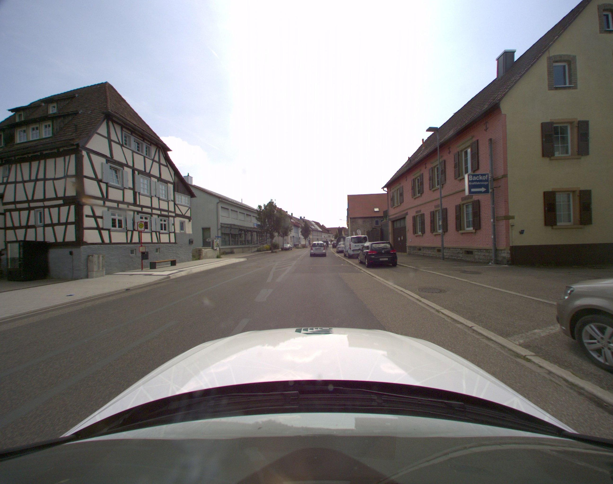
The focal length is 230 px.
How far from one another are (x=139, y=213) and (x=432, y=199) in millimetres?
20073

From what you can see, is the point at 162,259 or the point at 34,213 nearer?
the point at 34,213

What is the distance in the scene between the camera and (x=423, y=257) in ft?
56.1

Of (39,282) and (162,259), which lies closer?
(39,282)

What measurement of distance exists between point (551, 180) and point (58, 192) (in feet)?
77.9

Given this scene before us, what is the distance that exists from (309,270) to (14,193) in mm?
16521

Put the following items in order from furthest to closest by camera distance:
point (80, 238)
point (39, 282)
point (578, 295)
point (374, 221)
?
point (374, 221), point (80, 238), point (39, 282), point (578, 295)

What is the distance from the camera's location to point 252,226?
147 feet

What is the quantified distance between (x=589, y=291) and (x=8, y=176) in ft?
74.1

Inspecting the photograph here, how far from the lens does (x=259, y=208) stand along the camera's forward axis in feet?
132

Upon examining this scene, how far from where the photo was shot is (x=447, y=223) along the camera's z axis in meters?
14.7

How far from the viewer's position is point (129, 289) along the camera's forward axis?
9.02 metres

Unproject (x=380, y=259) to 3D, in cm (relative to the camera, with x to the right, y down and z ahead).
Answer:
(387, 104, 1278)

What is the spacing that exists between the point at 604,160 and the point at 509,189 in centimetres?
437

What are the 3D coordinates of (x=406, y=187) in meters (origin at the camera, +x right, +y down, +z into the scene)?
(8.72, -4.74, 20.95)

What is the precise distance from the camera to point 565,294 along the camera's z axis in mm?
2994

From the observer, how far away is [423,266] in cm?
1221

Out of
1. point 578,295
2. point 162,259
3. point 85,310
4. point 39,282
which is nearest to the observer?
point 578,295

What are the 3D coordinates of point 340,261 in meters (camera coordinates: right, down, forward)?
(2.49, 1.70, 18.93)

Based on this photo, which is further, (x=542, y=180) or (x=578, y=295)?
(x=542, y=180)

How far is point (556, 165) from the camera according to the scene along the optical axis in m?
10.4

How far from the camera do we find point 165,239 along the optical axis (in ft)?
57.4

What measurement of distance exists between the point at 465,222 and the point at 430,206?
3.78 metres
